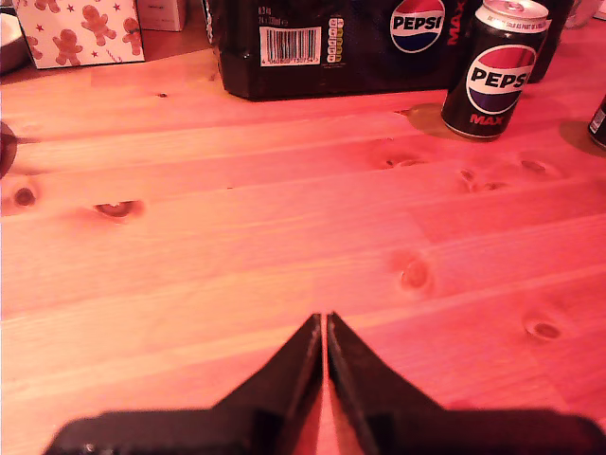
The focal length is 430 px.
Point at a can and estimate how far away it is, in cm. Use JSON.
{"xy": [506, 35], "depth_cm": 33.8}
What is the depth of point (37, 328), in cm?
24.9
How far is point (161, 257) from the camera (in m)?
0.284
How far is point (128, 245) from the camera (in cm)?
29.2
